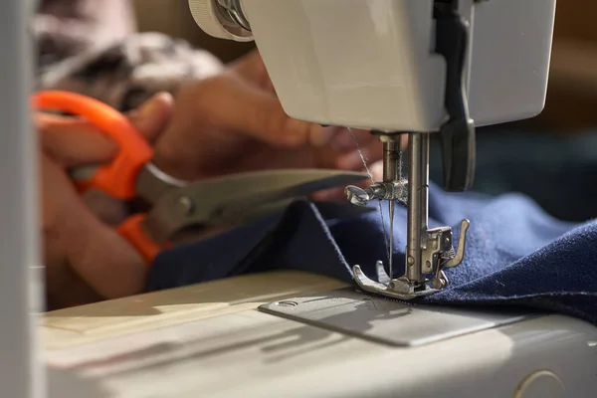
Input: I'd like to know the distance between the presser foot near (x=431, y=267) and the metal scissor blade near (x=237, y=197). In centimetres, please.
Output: Straight line: 13.4 cm.
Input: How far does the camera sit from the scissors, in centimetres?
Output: Maybe 59.4 cm.
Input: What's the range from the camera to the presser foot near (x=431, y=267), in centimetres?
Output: Approximately 48.3 cm.
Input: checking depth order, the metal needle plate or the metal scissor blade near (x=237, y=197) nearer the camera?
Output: The nearer one is the metal needle plate.
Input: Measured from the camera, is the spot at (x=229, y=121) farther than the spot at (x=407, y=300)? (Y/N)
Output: Y
